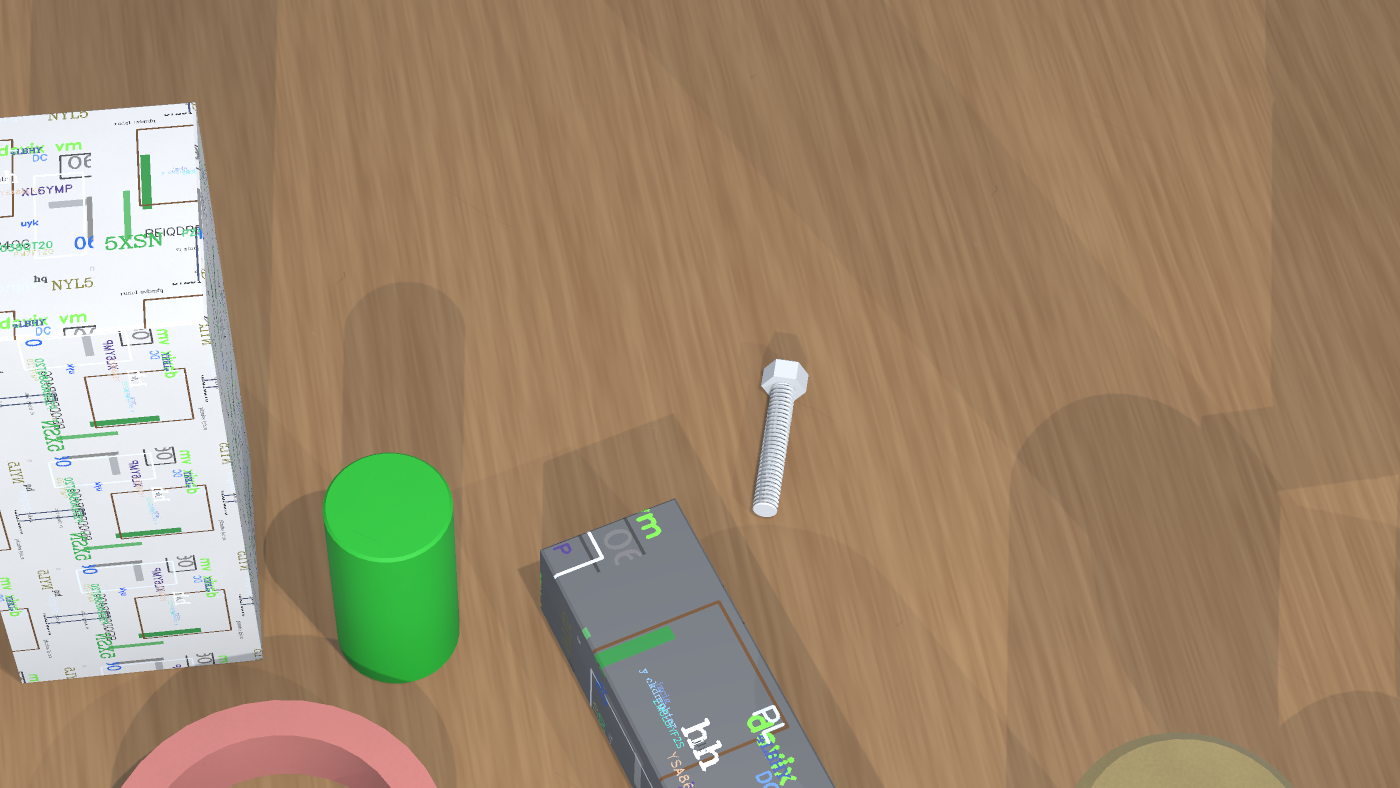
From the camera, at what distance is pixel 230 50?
1.047 m

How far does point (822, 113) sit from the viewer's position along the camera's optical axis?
104.1cm

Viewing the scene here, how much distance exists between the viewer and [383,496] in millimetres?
863

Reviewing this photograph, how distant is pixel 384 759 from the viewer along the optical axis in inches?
34.20

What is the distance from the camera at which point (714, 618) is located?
88.6 centimetres

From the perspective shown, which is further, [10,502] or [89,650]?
[89,650]

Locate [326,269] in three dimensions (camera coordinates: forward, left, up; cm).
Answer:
(99.5, 12.2, 4.1)

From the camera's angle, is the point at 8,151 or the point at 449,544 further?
the point at 449,544

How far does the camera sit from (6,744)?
0.894 metres

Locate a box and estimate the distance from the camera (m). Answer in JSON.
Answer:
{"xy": [118, 403], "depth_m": 0.793}

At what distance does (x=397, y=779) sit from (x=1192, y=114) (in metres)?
0.375

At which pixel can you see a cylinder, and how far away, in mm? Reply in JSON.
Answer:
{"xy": [392, 566], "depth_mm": 853}

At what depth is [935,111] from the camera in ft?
3.422

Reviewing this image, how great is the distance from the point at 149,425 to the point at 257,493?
0.476ft

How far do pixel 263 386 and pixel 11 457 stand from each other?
169 millimetres

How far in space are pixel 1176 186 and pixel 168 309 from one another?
0.396 metres

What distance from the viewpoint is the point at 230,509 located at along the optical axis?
0.842m

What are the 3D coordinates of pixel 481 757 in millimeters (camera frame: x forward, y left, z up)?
(897, 64, -107)

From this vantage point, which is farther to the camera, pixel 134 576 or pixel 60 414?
pixel 134 576
